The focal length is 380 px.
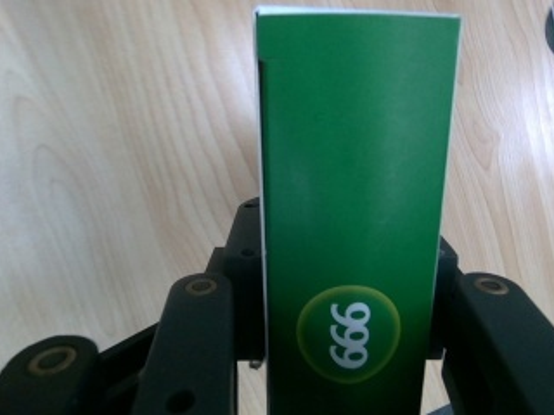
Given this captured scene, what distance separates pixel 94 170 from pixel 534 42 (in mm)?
326

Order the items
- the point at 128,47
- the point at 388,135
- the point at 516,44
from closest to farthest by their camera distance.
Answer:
the point at 388,135 < the point at 128,47 < the point at 516,44

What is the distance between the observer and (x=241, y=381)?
0.260 meters

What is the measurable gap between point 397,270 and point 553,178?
0.979ft

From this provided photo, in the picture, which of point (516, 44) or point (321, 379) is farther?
point (516, 44)

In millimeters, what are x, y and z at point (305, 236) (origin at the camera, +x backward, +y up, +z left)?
(-65, -5, -5)

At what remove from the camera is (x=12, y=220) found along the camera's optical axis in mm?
229

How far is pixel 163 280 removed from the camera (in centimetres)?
24.7

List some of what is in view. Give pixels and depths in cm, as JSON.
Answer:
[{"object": "carton", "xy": [355, 156], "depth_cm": 6.1}]

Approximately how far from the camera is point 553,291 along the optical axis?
29.6cm

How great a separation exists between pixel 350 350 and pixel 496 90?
277mm

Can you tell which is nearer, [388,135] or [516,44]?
[388,135]

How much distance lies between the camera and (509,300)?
67mm

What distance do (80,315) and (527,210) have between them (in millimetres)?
330

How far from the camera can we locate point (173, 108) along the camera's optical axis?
0.238 metres

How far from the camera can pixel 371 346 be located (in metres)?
0.070

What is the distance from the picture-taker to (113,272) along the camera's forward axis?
24.1 centimetres

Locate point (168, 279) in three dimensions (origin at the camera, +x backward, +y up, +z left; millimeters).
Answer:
(-247, -47, 70)
